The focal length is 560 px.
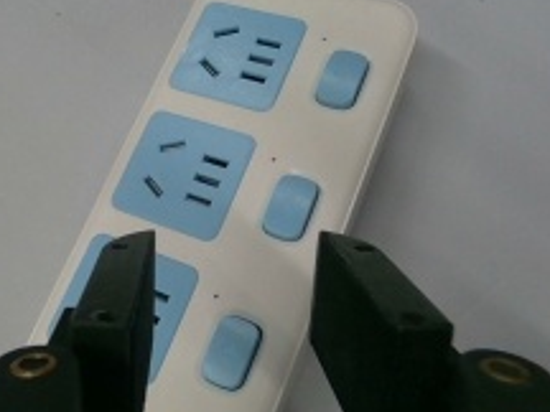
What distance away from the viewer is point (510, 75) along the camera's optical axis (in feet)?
0.647

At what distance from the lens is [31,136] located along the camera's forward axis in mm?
201

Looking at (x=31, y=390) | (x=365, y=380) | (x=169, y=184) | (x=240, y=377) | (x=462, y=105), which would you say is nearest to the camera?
(x=31, y=390)

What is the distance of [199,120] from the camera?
0.541 ft

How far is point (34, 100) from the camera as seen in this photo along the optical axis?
206mm

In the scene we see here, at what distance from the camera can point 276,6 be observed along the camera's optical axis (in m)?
0.179

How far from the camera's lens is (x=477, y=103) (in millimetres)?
195

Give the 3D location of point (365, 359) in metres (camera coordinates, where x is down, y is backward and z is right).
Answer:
(0.022, -0.082, 0.013)

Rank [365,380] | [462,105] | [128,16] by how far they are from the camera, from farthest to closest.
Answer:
[128,16] > [462,105] > [365,380]

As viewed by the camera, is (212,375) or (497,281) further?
(497,281)

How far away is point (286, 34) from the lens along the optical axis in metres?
0.174

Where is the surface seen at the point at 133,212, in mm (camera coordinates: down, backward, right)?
(2, -155, -41)

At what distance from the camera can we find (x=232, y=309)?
5.68 inches

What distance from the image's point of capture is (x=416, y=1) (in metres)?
0.209

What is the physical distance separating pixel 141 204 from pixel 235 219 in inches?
1.09

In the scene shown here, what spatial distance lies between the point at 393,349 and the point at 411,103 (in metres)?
0.137

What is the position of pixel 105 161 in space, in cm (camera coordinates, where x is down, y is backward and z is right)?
(-1.6, -19.4, -6.1)

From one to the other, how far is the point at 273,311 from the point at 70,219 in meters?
0.087

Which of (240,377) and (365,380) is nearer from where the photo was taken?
(365,380)

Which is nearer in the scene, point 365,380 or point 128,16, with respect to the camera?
point 365,380

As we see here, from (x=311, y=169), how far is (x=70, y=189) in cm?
9.0

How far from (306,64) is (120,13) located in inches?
3.63

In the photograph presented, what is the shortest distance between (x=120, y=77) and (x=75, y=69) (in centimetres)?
2.0
